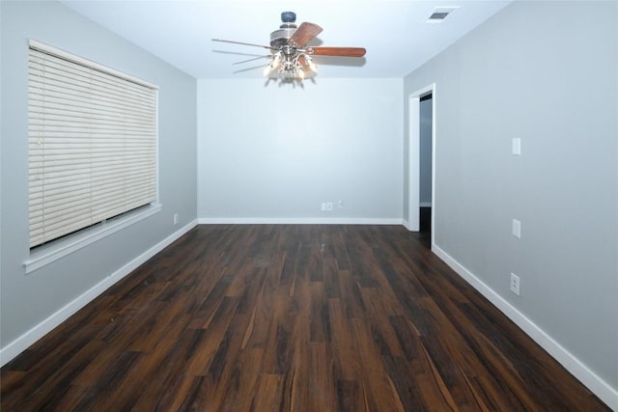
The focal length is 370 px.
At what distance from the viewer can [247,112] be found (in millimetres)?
6059

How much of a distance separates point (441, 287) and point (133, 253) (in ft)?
10.3

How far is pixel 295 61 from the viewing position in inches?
119

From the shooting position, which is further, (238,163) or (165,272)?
(238,163)

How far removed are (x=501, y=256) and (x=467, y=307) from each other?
487mm

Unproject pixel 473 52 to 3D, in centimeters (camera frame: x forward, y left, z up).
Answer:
(340, -151, 141)

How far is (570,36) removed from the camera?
2.13m

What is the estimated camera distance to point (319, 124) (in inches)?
239

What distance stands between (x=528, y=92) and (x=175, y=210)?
14.4ft

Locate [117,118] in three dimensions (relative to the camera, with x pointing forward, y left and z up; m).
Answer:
(3.65, 1.88, 0.86)

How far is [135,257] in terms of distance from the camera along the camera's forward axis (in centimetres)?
399

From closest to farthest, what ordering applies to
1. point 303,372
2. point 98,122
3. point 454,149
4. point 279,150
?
point 303,372 → point 98,122 → point 454,149 → point 279,150

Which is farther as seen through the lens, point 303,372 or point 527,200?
point 527,200

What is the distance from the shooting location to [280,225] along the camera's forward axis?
613cm

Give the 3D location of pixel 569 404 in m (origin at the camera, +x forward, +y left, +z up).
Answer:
(1.83, -1.28, -0.98)

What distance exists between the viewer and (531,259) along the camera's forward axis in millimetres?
2535

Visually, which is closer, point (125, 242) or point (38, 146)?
point (38, 146)

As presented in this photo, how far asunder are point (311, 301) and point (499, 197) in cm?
174

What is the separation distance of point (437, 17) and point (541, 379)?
9.10ft

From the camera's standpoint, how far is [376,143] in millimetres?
6082

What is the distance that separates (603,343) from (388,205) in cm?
438

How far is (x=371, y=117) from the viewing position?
19.8 ft

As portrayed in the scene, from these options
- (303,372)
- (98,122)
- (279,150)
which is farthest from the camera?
(279,150)
